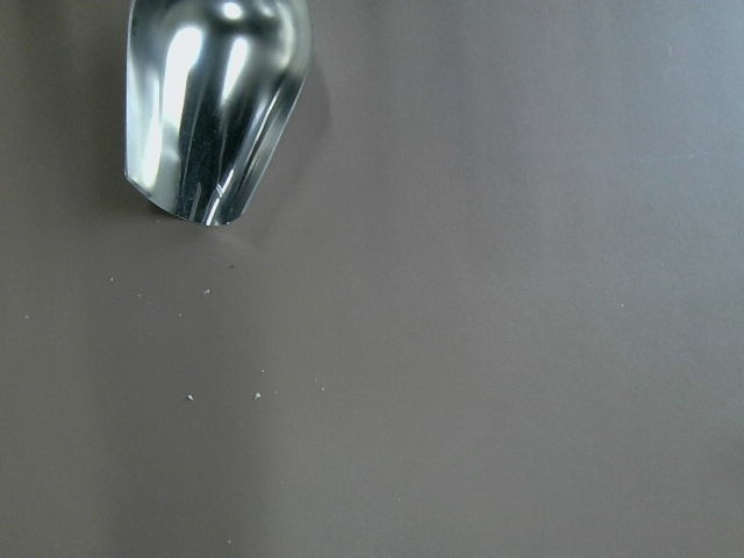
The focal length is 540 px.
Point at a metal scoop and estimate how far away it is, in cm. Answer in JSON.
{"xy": [215, 106], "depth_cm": 29.3}
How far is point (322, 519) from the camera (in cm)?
31.8
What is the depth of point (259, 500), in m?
0.32
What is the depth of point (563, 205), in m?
0.32
